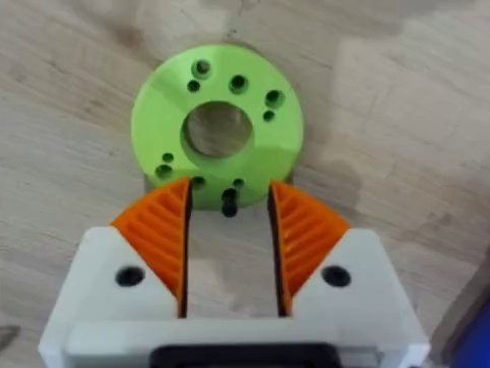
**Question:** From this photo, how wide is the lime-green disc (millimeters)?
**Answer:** 85

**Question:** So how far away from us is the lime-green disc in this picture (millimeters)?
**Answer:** 175

